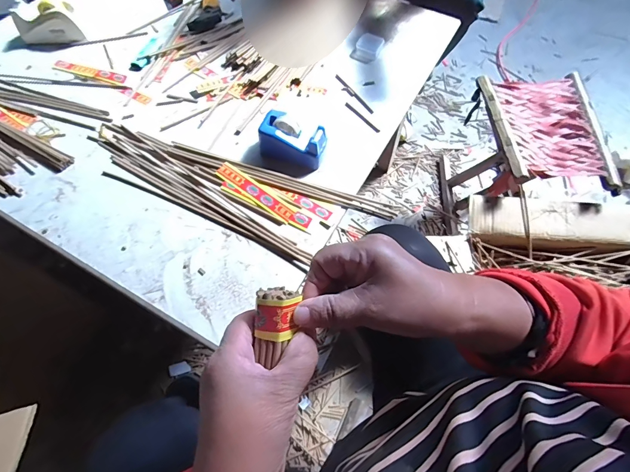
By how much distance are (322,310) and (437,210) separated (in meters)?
0.858

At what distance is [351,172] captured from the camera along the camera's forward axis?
535mm

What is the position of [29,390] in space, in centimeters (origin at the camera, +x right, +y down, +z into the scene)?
(-62.2, 33.7, 74.1)

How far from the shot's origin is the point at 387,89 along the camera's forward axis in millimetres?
614

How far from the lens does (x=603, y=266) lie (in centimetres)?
71.9

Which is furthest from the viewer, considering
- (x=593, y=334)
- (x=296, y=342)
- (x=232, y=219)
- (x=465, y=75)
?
(x=465, y=75)

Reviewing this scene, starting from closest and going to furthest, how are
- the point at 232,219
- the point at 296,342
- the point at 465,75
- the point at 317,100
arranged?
1. the point at 296,342
2. the point at 232,219
3. the point at 317,100
4. the point at 465,75

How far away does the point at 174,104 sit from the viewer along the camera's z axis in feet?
1.923

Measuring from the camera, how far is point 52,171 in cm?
51.0

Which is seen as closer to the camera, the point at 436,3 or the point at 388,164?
the point at 436,3

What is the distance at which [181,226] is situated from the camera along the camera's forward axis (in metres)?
0.479

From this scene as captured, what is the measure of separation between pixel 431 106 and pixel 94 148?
105.2 centimetres

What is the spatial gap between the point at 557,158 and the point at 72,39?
100.5 cm

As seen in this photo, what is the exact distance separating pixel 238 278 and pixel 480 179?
904 mm

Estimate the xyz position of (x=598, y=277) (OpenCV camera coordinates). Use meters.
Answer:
(0.601, 0.088, 0.721)

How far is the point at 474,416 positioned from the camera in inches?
8.99

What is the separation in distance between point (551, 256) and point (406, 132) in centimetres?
57.9

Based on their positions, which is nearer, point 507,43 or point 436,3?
point 436,3

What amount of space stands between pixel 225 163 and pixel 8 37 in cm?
57.1

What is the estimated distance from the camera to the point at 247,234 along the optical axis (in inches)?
18.56

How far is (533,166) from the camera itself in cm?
70.8

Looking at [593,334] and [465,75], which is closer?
[593,334]

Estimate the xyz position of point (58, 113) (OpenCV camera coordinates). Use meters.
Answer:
(-0.426, -0.203, 0.565)
